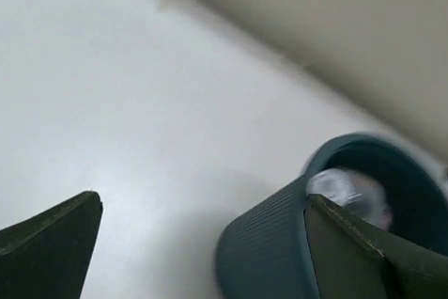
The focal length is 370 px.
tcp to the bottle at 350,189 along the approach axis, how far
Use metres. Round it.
0.10 metres.

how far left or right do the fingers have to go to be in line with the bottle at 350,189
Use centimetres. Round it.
Right: 12 centimetres.

